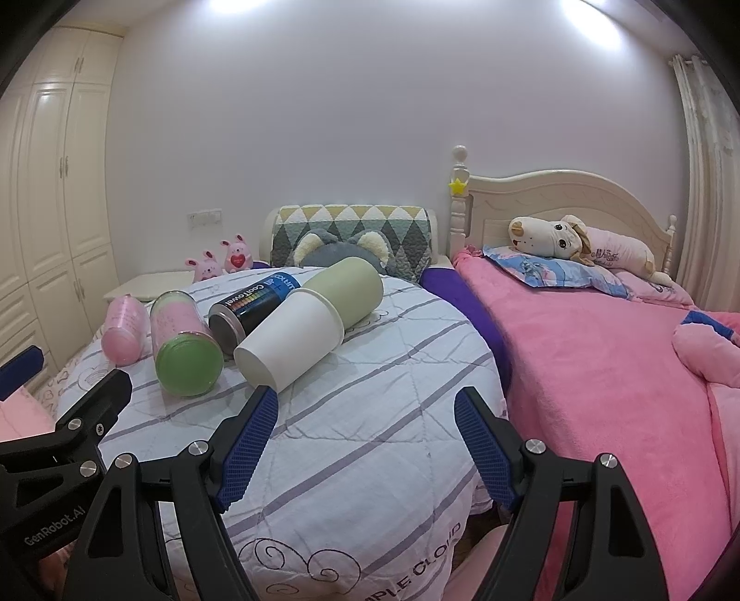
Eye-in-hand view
Planning a pinch grasp: is the white paper cup at pixel (304,328) narrower than the 0.04 m finger gap?
A. No
B. Yes
A

How far apart are the plush dog at pixel (566,238) and the white paper cup at pixel (304,328) in real space, point to point?
A. 0.71 m
B. 1.20 m
B

Please tell me whether the plush dog at pixel (566,238) or the white paper cup at pixel (304,328) is farther from the camera.
A. the plush dog
B. the white paper cup
A

